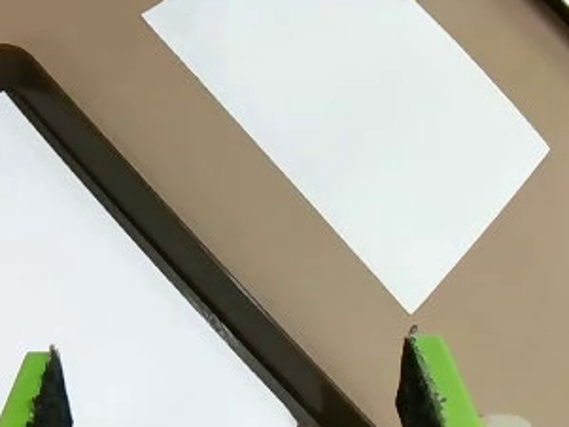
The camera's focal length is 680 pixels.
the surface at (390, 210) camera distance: 19.7 in.
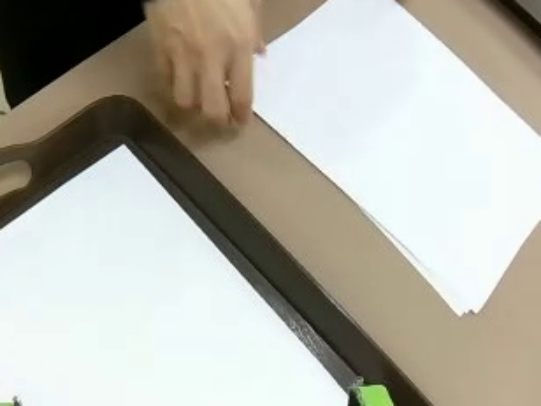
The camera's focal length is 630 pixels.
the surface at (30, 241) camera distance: 18.2 in.
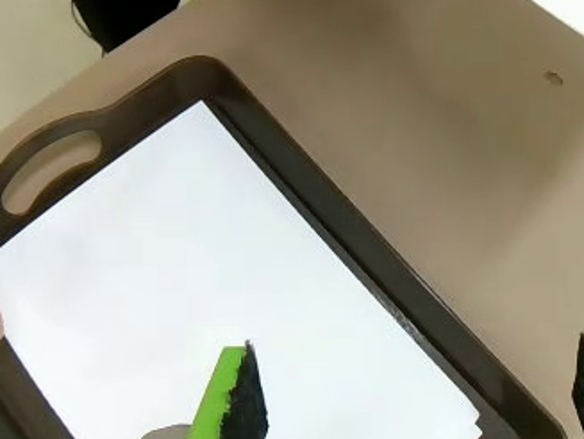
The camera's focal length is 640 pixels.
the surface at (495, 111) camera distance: 19.0 in.
